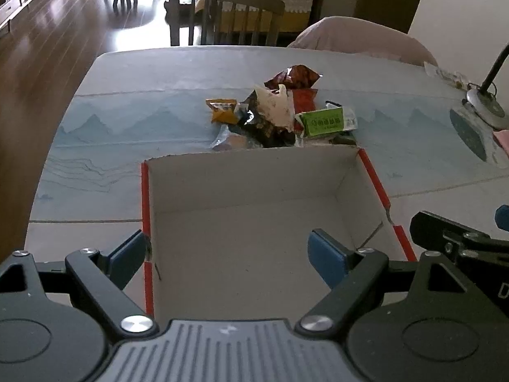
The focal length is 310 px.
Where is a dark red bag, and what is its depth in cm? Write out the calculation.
Position in the image: (296, 76)
Edges: (273, 77), (320, 77)
Span in pixels = 320 - 273 = 47 px
True span ≈ 9.3 cm
Depth = focal length × true span / span in pixels = 310 × 9.3 / 47 = 61.3 cm
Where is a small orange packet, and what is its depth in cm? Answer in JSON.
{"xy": [223, 108], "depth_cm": 52.2}
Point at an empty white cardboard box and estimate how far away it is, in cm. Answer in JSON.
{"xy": [368, 171], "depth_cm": 35.0}
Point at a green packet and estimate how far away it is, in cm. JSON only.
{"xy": [325, 121], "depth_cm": 51.2}
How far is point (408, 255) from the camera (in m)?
0.276
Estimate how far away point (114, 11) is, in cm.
259.0
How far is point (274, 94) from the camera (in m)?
0.514
